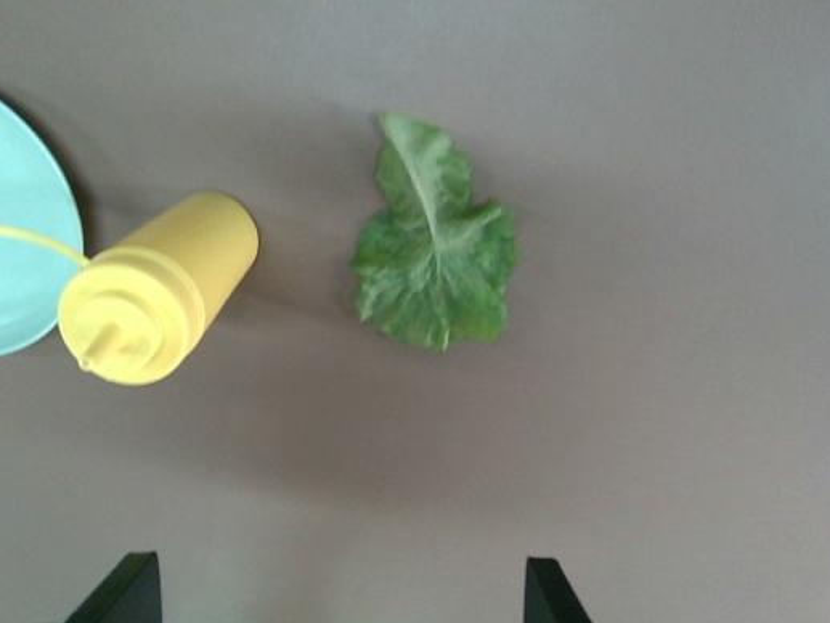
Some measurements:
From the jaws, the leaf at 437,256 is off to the right as seen in the photo.
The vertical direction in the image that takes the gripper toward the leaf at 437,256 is up.
